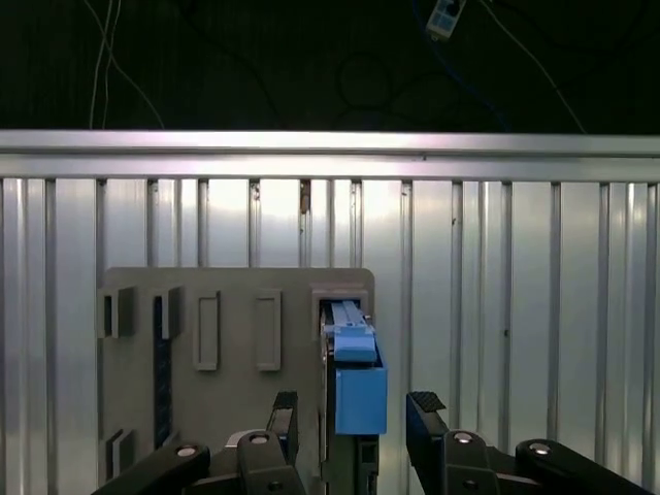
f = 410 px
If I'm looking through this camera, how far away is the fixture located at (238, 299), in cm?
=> 31.2 centimeters
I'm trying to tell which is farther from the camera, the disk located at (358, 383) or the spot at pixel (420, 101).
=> the spot at pixel (420, 101)
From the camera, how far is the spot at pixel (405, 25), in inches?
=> 44.3 inches
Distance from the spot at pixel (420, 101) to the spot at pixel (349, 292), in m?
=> 0.973 meters
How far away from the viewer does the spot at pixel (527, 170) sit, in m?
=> 0.322 meters
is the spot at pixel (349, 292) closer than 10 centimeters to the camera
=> no
